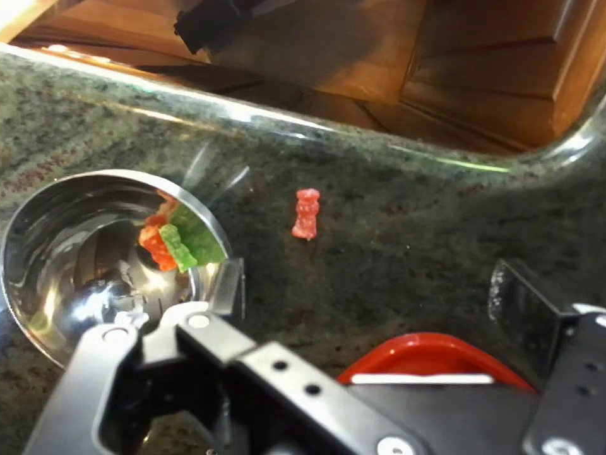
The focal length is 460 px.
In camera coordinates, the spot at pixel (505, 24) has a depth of 48.9 cm.
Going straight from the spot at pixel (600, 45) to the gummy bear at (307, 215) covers 22.7 cm.
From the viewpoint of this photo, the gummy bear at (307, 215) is 26.8 cm away.
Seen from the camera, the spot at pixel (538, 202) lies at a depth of 26.5 cm.
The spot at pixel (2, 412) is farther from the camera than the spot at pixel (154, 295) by 6.3 cm.
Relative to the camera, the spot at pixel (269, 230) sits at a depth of 27.7 cm.
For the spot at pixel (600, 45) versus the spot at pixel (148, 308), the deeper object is the spot at pixel (600, 45).
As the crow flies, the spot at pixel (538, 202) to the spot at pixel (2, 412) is 39.3 cm.
